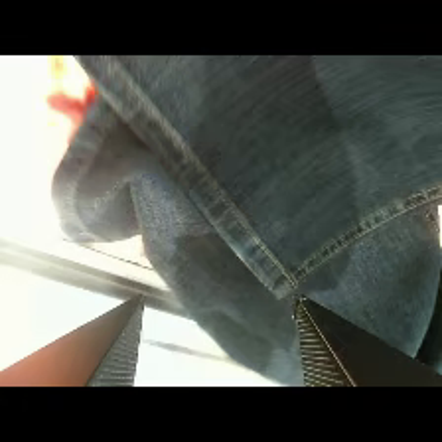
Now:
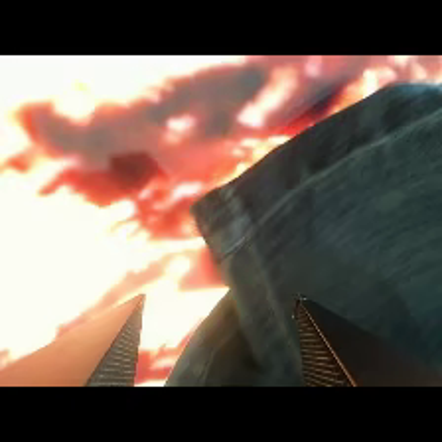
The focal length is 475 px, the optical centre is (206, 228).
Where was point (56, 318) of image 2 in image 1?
out of view
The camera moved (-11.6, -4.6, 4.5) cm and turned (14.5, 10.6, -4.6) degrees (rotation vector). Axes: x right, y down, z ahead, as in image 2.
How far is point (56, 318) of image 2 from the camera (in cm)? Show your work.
Match in image 1: out of view, so can't triangulate
Estimated depth ≈ 20.5 cm
